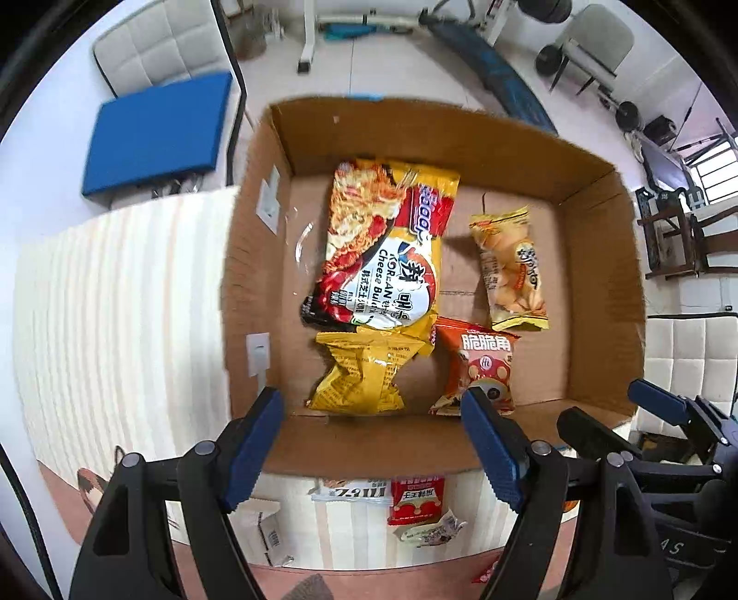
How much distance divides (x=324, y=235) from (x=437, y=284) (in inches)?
4.37

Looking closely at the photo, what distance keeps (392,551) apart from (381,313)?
285mm

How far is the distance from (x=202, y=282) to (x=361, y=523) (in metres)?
0.307

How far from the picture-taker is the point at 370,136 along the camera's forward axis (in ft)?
0.656

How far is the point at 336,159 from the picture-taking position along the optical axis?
0.231 meters

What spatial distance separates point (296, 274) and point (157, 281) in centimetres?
16.7

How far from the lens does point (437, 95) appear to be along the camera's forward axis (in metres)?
1.055

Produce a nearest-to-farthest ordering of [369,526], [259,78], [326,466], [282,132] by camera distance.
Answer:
[326,466] → [282,132] → [369,526] → [259,78]

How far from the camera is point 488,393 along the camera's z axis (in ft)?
0.674

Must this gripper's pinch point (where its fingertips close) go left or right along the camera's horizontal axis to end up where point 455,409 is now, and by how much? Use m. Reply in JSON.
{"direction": "right", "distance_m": 0.073}

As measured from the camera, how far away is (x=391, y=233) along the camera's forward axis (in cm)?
22.0

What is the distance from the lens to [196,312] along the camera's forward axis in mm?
252

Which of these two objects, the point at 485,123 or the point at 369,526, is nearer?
the point at 485,123

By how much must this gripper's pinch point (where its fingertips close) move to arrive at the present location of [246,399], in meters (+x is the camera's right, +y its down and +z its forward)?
(-0.078, 0.023, 0.034)

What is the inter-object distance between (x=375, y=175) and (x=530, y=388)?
26.2 centimetres

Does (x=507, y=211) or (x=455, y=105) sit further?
(x=507, y=211)

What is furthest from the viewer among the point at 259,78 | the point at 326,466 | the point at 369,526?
the point at 259,78

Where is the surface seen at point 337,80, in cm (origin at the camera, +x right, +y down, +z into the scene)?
(-14.6, -110.4, 102.9)

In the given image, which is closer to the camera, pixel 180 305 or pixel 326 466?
pixel 326 466

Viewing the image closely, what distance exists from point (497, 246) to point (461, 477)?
24.0 cm

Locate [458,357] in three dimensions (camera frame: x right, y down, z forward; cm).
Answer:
(7.4, 3.9, 22.2)

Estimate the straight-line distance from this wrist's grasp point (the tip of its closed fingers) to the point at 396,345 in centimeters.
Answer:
8.8

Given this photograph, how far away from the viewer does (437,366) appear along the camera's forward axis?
25.4 centimetres

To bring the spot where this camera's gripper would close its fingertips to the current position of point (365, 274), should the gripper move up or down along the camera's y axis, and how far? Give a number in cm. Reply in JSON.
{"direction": "up", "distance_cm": 6.2}

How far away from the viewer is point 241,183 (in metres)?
0.151

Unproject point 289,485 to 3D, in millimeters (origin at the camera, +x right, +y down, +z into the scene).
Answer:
(-81, 181, 246)

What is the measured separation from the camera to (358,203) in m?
0.223
